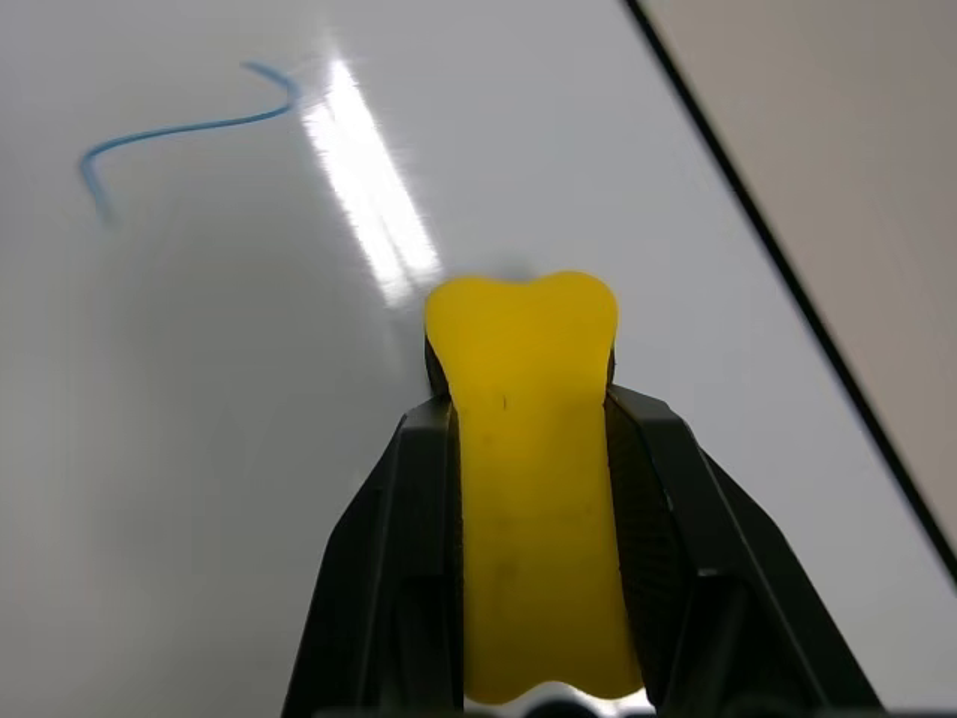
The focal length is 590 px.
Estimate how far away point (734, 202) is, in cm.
14.3
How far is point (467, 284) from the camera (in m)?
0.099
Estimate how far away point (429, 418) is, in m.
0.084
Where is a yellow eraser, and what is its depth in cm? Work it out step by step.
Pixel: (530, 492)
Edge pixels: (519, 281), (545, 681)
Apparent size = √((545 − 519)² + (681 − 281)²) = 401 px
True size ≈ 5.9 cm
Depth = focal length × true size / apparent size = 590 × 5.9 / 401 = 8.7 cm
